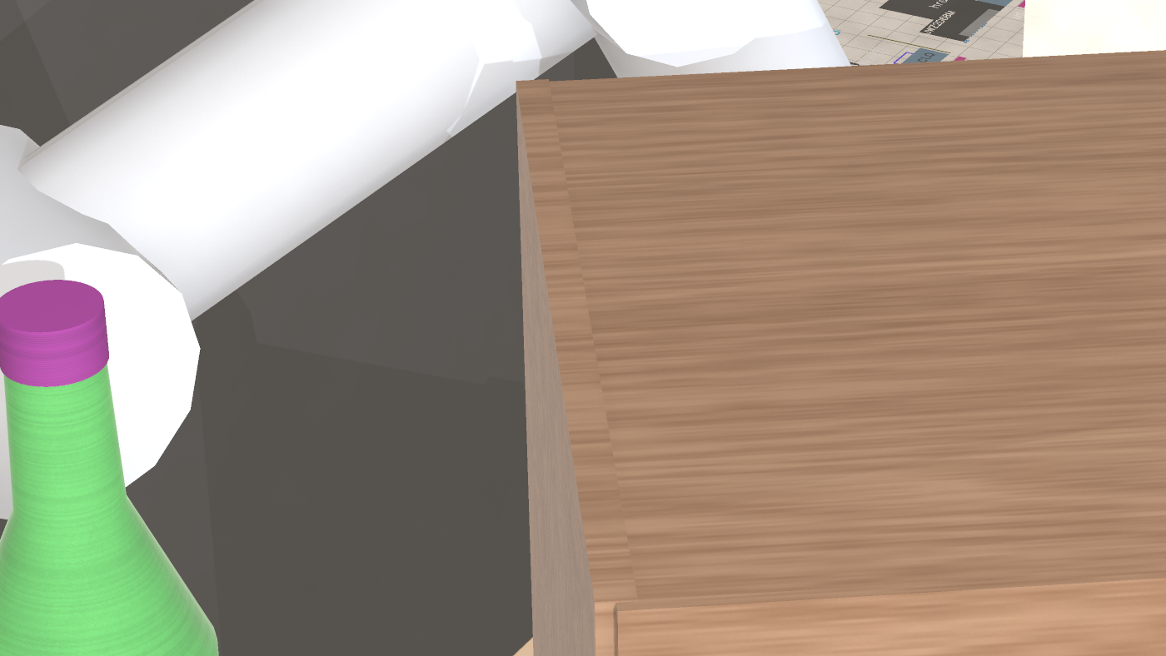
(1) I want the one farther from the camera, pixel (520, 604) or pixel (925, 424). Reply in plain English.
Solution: Of pixel (520, 604) and pixel (925, 424), the one with the larger depth is pixel (520, 604).
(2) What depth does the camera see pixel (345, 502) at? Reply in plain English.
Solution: The z-distance from the camera to pixel (345, 502) is 63 inches.
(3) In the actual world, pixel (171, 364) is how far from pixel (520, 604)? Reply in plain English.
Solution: The Euclidean distance from pixel (171, 364) to pixel (520, 604) measures 30 inches.
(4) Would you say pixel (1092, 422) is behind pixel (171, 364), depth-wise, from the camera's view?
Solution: Nope.
